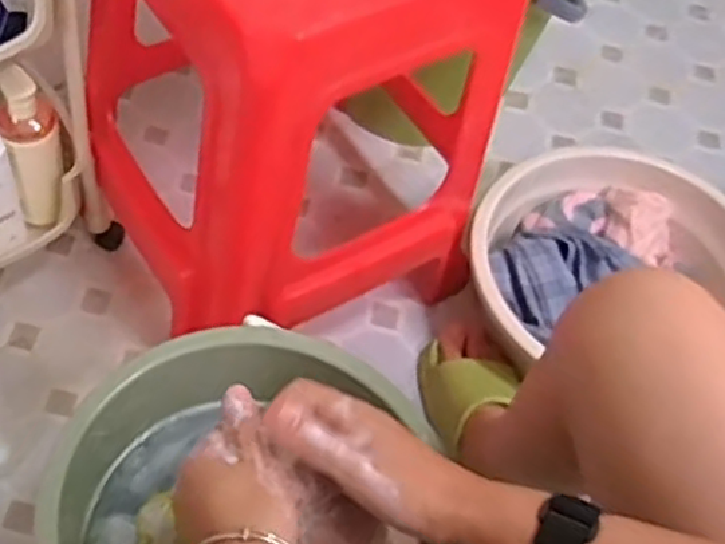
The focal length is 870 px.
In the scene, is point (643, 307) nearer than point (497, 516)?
No

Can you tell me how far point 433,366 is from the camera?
1.032 meters

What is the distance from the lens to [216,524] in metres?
0.447

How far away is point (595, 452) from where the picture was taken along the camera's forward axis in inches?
23.18

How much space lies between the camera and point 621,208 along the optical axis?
1.131 metres

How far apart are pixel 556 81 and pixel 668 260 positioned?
0.371m

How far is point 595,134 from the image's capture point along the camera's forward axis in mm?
1315

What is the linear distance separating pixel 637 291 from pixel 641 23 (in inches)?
41.35

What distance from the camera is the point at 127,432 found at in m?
0.755

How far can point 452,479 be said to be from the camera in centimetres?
48.2

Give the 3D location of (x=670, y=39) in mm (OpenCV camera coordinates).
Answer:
(461, -355, 1464)

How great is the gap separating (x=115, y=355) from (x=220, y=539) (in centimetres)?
58.5

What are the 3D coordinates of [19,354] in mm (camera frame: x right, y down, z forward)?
(-404, 97, 966)

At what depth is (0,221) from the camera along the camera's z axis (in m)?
0.932

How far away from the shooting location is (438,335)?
1074 millimetres

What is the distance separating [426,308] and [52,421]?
474 mm

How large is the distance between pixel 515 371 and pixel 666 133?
507mm

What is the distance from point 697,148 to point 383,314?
55.5 cm

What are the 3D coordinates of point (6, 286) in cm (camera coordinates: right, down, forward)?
(-44.2, 1.7, 101.9)
